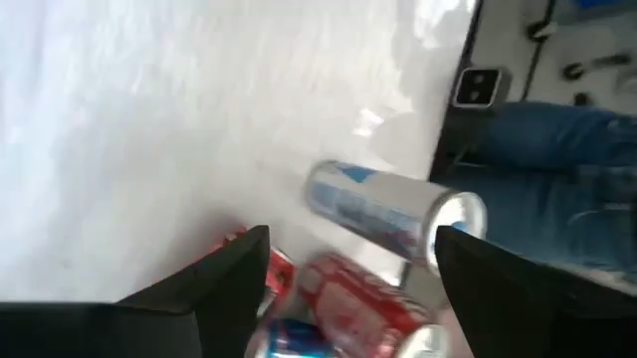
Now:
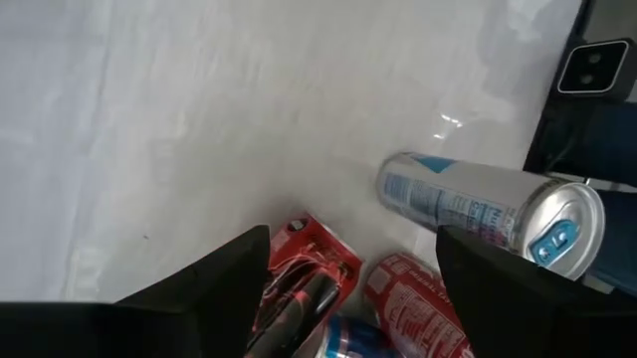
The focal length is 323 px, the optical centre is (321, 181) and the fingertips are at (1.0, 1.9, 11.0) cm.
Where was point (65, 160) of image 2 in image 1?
out of view
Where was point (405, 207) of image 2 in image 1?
[333, 213]
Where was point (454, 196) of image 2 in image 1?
[373, 204]
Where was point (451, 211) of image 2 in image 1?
[372, 217]
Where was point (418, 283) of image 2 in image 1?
[346, 281]
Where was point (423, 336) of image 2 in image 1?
[353, 327]
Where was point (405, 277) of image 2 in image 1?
[334, 276]
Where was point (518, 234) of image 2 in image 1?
[423, 236]
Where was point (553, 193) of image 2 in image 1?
[449, 201]
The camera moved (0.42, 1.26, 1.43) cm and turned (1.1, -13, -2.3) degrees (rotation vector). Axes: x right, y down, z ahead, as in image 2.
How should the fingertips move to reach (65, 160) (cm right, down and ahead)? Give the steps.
Match in image 1: out of view, so can't triangulate
Depth by eye ≈ 19.1 cm
Right of the camera ≈ -15.4 cm
Down from the camera ≈ -1.3 cm
From the fingertips = (right, down, depth) − fingertips = (-15.4, -1.3, 19.1) − (1.0, 1.9, 11.0) = (-16.4, -3.2, 8.1) cm
Between the fingers? no
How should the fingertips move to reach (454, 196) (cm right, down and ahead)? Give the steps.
Match in image 1: (373, 204)
Lens distortion: small
Without the rotation = (373, 204) rotated by (-1.1, 13, 2.3) degrees = (451, 216)
Shift in y = 216 − 196 = 20 px
Pixels from centre = 216 − 181 = 35 px
Depth = (focal length × move down − pixels from centre × move ahead) / shift = (323 × 1.26 − 35 × 1.43) / 20 = (406.98 − 50.05) / 20 = 356.93 / 20 = 17.8 cm
Right of the camera = (x − centre x) × depth / focal length = (454 − 321) × 17.8 / 323 = 7.3 cm
Down from the camera = (y − centre y) × depth / focal length = (196 − 181) × 17.8 / 323 = 0.8 cm
From the fingertips = (right, down, depth) − fingertips = (7.3, 0.8, 17.8) − (1.0, 1.9, 11.0) = (6.3, -1.1, 6.8) cm
Between the fingers? no
